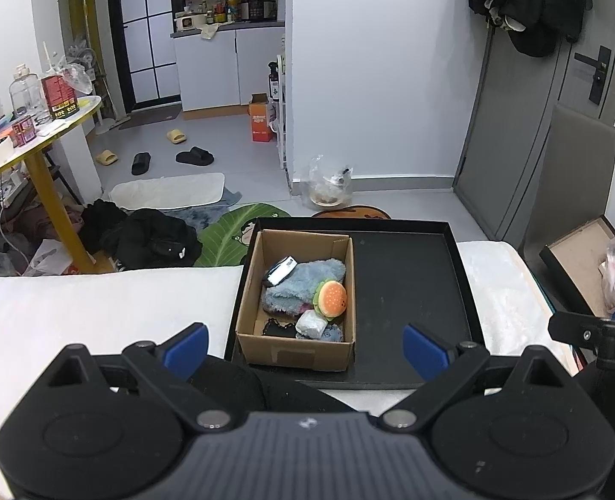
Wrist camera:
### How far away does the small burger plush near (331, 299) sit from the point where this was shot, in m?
That's 0.460m.

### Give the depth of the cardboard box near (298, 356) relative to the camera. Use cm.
41.2cm or so.

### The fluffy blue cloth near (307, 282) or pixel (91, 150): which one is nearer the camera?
Closer: the fluffy blue cloth near (307, 282)

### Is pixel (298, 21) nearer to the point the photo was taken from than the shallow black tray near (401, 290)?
Nope.

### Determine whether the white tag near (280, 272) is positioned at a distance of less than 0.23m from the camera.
Nope.

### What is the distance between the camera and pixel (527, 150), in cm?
103.7cm.

